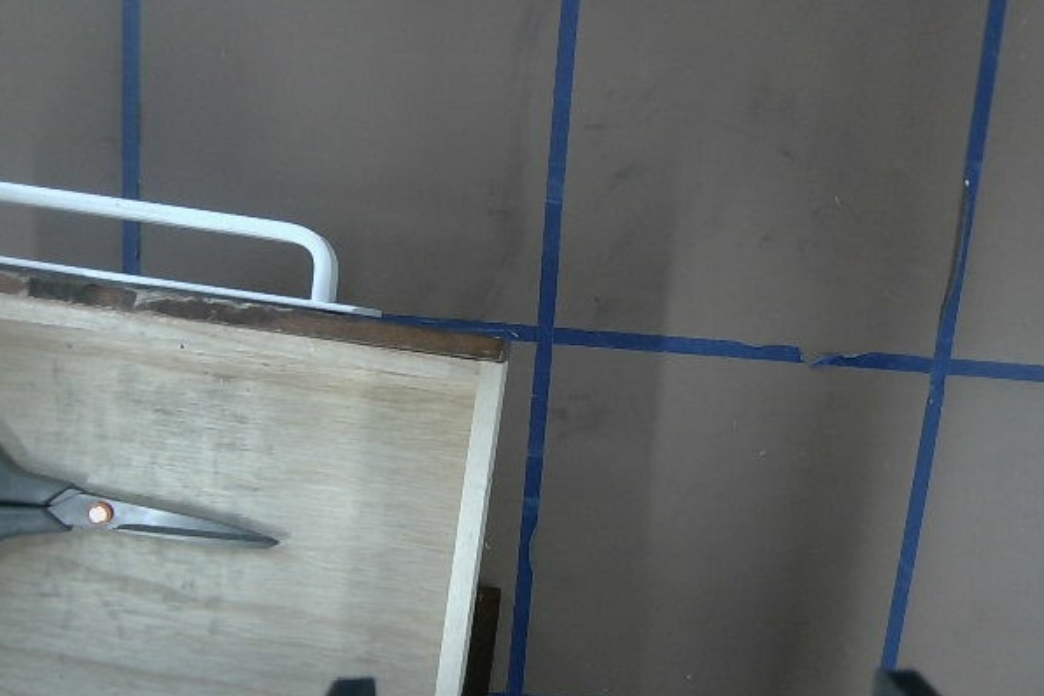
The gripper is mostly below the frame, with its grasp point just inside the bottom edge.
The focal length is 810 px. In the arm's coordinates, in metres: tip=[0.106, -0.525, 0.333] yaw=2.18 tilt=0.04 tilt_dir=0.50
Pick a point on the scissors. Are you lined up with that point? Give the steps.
Scissors: pixel (32, 502)
Going straight down, the gripper lands at: (582, 418)
Offset right in the picture ≈ -0.249 m
Offset up in the picture ≈ -0.011 m
Picture right, in the arm's axes = (cos(yaw), sin(yaw)) = (cos(2.18), sin(2.18)) = (-0.572, 0.820)
Picture up, in the arm's axes = (-sin(yaw), cos(yaw)) = (-0.820, -0.572)
Move = offset right × picture right + offset up × picture up = -0.249 × (-0.572, 0.820) + (-0.011) × (-0.820, -0.572) = (0.151, -0.198) m
New position = tip + move = (0.106, -0.525) + (0.151, -0.198) = (0.257, -0.723) m
Length of the move = √(0.151² + (-0.198)²) = 0.249 m
Lined up (within 0.02 m)? 0.249 ≥ 0.02, so no
